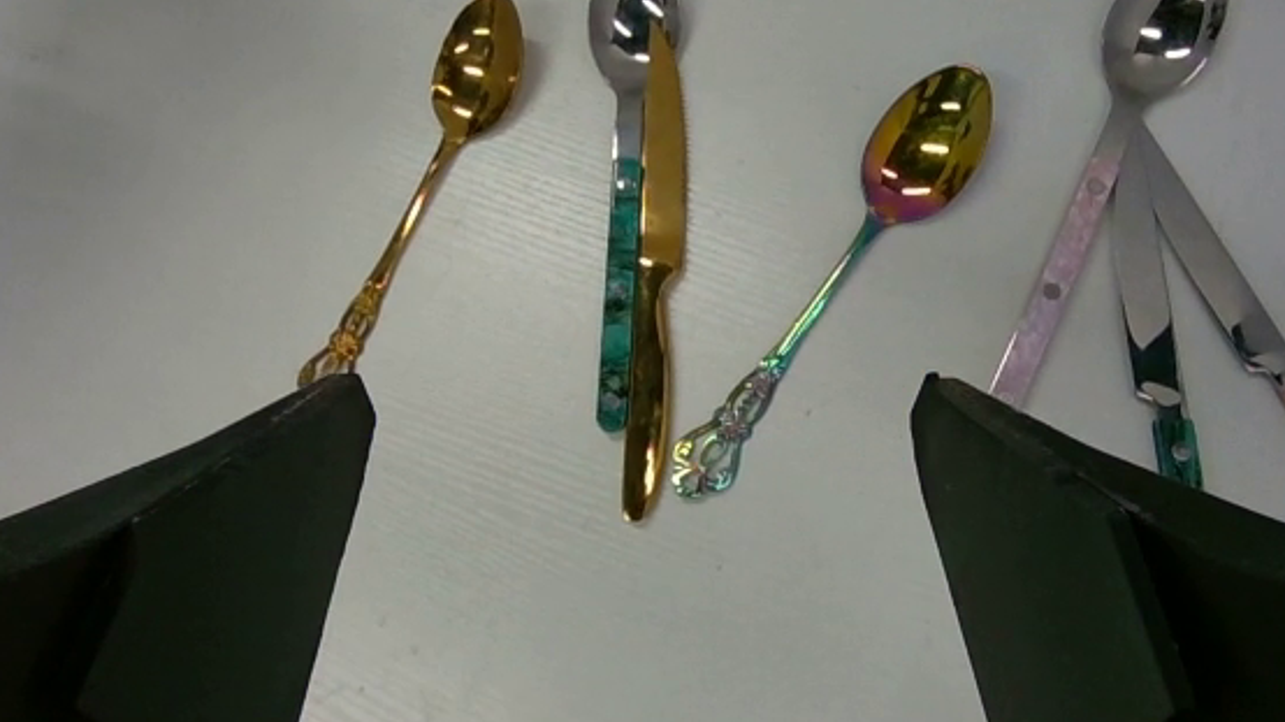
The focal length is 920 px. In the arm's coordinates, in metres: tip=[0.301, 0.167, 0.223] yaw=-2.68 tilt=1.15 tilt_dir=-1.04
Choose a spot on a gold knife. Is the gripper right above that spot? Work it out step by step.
Gold knife: pixel (652, 295)
Spot straight below the gripper: (734, 480)
Error right in the image ≈ -0.031 m
Error up in the image ≈ 0.075 m
Image right, in the arm's axes = (cos(yaw), sin(yaw)) = (cos(-2.68), sin(-2.68)) = (-0.895, -0.445)
Image up, in the arm's axes = (-sin(yaw), cos(yaw)) = (0.445, -0.895)
Move = error right × image right + error up × image up = -0.031 × (-0.895, -0.445) + 0.075 × (0.445, -0.895) = (0.061, -0.053) m
Target = tip + move = (0.301, 0.167) + (0.061, -0.053) = (0.362, 0.114) m
Distance to move = √(0.061² + (-0.053)²) = 0.081 m
Lined up (within 0.02 m)? 0.081 ≥ 0.02, so no
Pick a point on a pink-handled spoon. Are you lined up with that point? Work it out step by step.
Pink-handled spoon: pixel (1128, 110)
Spot straight below the gripper: (734, 480)
Error right in the image ≈ 0.164 m
Error up in the image ≈ 0.143 m
Image right, in the arm's axes = (cos(yaw), sin(yaw)) = (cos(-2.68), sin(-2.68)) = (-0.895, -0.445)
Image up, in the arm's axes = (-sin(yaw), cos(yaw)) = (0.445, -0.895)
Move = error right × image right + error up × image up = 0.164 × (-0.895, -0.445) + 0.143 × (0.445, -0.895) = (-0.083, -0.201) m
Target = tip + move = (0.301, 0.167) + (-0.083, -0.201) = (0.218, -0.034) m
Distance to move = √((-0.083)² + (-0.201)²) = 0.217 m
Lined up (within 0.02 m)? 0.217 ≥ 0.02, so no
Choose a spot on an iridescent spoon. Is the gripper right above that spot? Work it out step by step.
Iridescent spoon: pixel (875, 214)
Spot straight below the gripper: (734, 480)
Error right in the image ≈ 0.061 m
Error up in the image ≈ 0.105 m
Image right, in the arm's axes = (cos(yaw), sin(yaw)) = (cos(-2.68), sin(-2.68)) = (-0.895, -0.445)
Image up, in the arm's axes = (-sin(yaw), cos(yaw)) = (0.445, -0.895)
Move = error right × image right + error up × image up = 0.061 × (-0.895, -0.445) + 0.105 × (0.445, -0.895) = (-0.008, -0.121) m
Target = tip + move = (0.301, 0.167) + (-0.008, -0.121) = (0.293, 0.046) m
Distance to move = √((-0.008)² + (-0.121)²) = 0.121 m
Lined up (within 0.02 m)? 0.121 ≥ 0.02, so no
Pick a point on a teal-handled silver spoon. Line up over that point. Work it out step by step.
Teal-handled silver spoon: pixel (625, 15)
Spot straight below the gripper: (734, 480)
Error right in the image ≈ -0.040 m
Error up in the image ≈ 0.196 m
Image right, in the arm's axes = (cos(yaw), sin(yaw)) = (cos(-2.68), sin(-2.68)) = (-0.895, -0.445)
Image up, in the arm's axes = (-sin(yaw), cos(yaw)) = (0.445, -0.895)
Move = error right × image right + error up × image up = -0.040 × (-0.895, -0.445) + 0.196 × (0.445, -0.895) = (0.123, -0.158) m
Target = tip + move = (0.301, 0.167) + (0.123, -0.158) = (0.424, 0.009) m
Distance to move = √(0.123² + (-0.158)²) = 0.200 m
Lined up already (within 0.02 m)? 0.200 ≥ 0.02, so no
